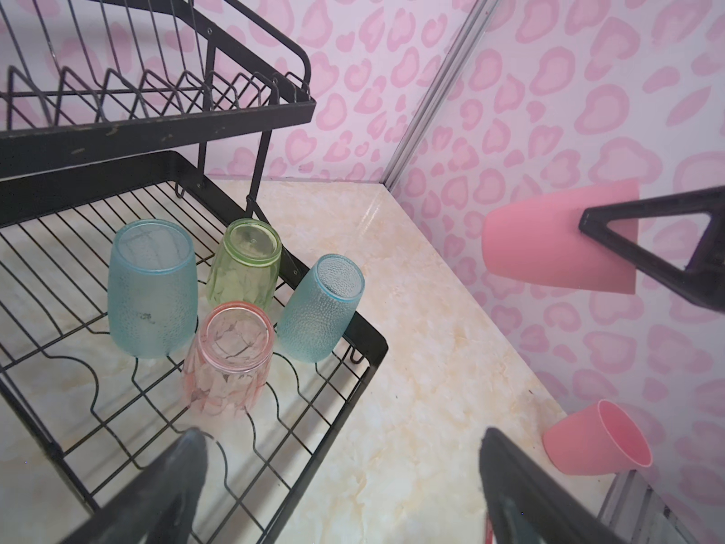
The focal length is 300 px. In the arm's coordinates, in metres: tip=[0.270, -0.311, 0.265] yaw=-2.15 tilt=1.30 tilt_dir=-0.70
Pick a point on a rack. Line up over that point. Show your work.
Rack: pixel (14, 239)
Spot straight below the gripper: below the picture
Gap right in the picture ≈ -0.285 m
Gap up in the picture ≈ 0.232 m
Picture right, in the arm's axes = (cos(yaw), sin(yaw)) = (cos(-2.15), sin(-2.15)) = (-0.547, -0.837)
Picture up, in the arm's axes = (-sin(yaw), cos(yaw)) = (0.837, -0.547)
Move = gap right · picture right + gap up · picture up = -0.285 · (-0.547, -0.837) + 0.232 · (0.837, -0.547) = (0.350, 0.112) m
Goal = tip + move = (0.270, -0.311) + (0.350, 0.112) = (0.620, -0.199) m
Length of the move = √(0.350² + 0.112²) = 0.367 m
Lined up already (within 0.02 m)? 0.367 ≥ 0.02, so no
